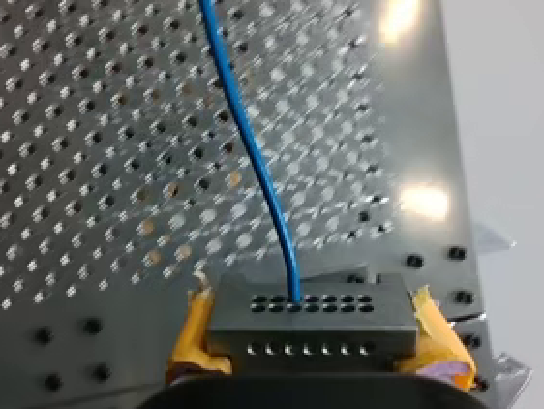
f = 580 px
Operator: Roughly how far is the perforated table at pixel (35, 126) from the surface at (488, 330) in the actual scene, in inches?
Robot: Around 12.7 inches.
